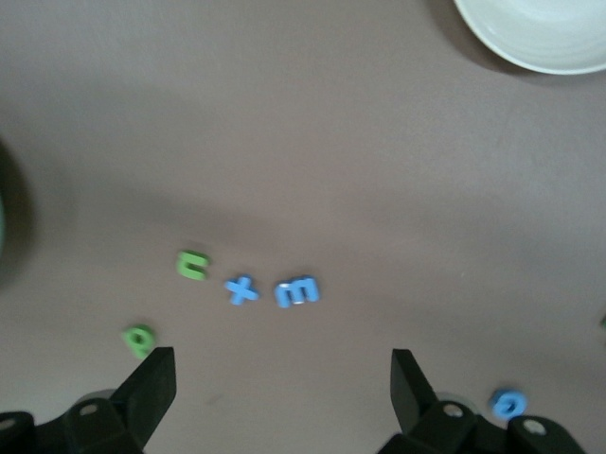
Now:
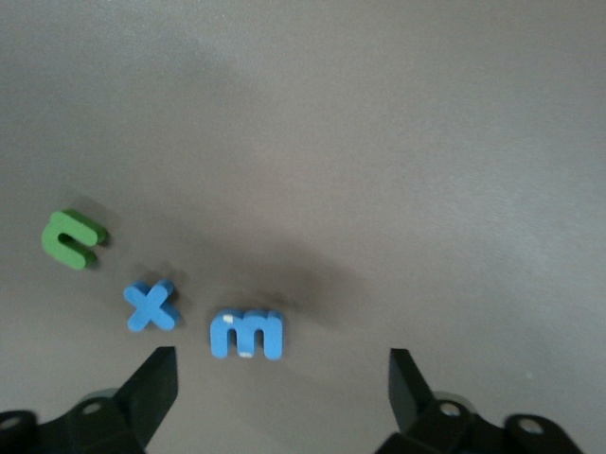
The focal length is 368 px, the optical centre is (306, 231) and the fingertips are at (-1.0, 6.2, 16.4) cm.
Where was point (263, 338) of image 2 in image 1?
[306, 291]
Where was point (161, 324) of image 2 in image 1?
[250, 297]
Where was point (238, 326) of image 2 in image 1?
[290, 288]
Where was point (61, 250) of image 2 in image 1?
[188, 271]
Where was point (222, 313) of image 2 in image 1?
[279, 283]
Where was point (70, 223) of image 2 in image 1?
[189, 256]
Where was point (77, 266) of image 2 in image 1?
[198, 278]
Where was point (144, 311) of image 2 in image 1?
[239, 293]
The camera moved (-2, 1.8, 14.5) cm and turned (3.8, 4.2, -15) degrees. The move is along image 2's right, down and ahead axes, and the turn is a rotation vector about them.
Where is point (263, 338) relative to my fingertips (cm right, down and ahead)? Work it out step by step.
In image 1: (306, 291)
Lens distortion: small
Without the rotation = (306, 291) rotated by (-3.8, -4.2, 15) degrees = (260, 311)
Disparity in y = 311 − 338 = -27 px
Pixels from centre = 311 − 231 = 80 px
Depth = (focal length × move down − pixels from centre × move ahead) / disparity = (368 × 1.8 − 80 × 14.5) / (-27) = (662.4 − 1160) / (-27) = -497.6 / (-27) = 18.4 cm
Right of the camera = (x − centre x) × depth / focal length = (263 − 306) × 18.4 / 368 = -2.1 cm
Down from the camera = (y − centre y) × depth / focal length = (338 − 231) × 18.4 / 368 = 5.3 cm
From the fingertips = (right, down, depth) − fingertips = (-2.1, 5.3, 18.4) − (-1.0, 6.2, 16.4) = (-1.1, -0.9, 2.0) cm
Between the fingers? no
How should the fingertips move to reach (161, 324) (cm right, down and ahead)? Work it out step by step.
In image 1: (250, 297)
Lens distortion: small
Without the rotation = (250, 297) rotated by (-3.8, -4.2, 15) degrees = (202, 303)
Disparity in x = 202 − 161 = 41 px
Pixels from centre = 202 − 306 = -104 px
Depth = (focal length × move right − pixels from centre × move ahead) / disparity = (368 × (-2) − (-104) × 14.5) / 41 = (-736 − (-1508)) / 41 = 772 / 41 = 18.8 cm
Right of the camera = (x − centre x) × depth / focal length = (161 − 306) × 18.8 / 368 = -7.4 cm
Down from the camera = (y − centre y) × depth / focal length = (324 − 231) × 18.8 / 368 = 4.8 cm
From the fingertips = (right, down, depth) − fingertips = (-7.4, 4.8, 18.8) − (-1.0, 6.2, 16.4) = (-6.4, -1.4, 2.4) cm
Between the fingers? no
